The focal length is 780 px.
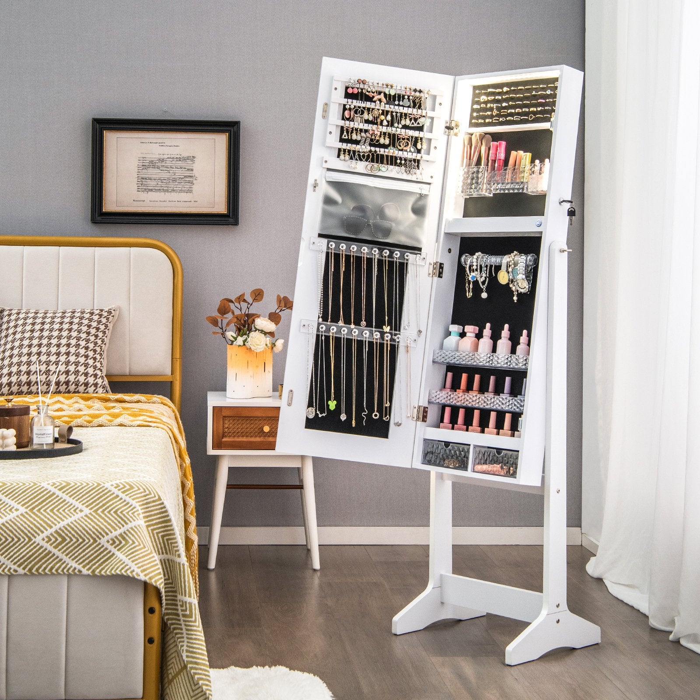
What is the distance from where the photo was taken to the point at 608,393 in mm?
3398

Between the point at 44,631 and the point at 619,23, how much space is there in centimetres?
310

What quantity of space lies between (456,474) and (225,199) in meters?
1.79

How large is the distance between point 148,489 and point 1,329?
5.85ft

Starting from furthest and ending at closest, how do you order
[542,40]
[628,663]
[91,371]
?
[542,40] > [91,371] > [628,663]

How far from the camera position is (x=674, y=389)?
2584mm

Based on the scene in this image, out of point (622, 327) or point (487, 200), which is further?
point (622, 327)

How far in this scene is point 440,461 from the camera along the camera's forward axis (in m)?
2.52

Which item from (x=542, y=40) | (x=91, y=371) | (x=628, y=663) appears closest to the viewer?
(x=628, y=663)

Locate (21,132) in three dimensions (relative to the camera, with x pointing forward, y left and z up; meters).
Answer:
(3.50, 1.48, 0.98)

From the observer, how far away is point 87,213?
355cm

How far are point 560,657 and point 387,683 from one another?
0.58 meters

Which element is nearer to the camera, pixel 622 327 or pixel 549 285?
pixel 549 285

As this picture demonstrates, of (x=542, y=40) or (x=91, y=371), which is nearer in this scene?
(x=91, y=371)

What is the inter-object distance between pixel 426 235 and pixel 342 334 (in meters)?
0.43

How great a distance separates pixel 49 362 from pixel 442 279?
1590 millimetres

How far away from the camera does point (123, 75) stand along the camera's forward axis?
353 cm

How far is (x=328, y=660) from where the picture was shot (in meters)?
2.31

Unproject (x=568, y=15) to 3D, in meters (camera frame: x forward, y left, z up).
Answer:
(3.65, -1.03, 1.58)

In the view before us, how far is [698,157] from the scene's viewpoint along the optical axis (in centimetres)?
248

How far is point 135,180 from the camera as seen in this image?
11.6 ft

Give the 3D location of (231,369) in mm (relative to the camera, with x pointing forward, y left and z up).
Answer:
(3285, 503, -81)

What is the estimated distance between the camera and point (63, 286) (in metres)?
3.39
